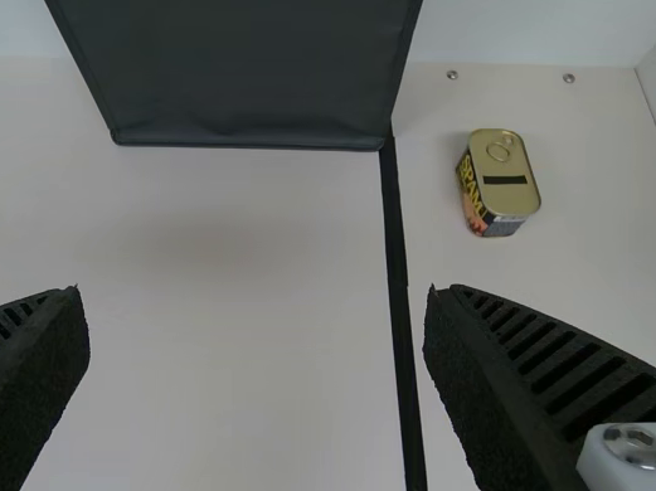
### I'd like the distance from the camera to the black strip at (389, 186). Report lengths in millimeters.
513

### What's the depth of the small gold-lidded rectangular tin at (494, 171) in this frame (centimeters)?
46.9

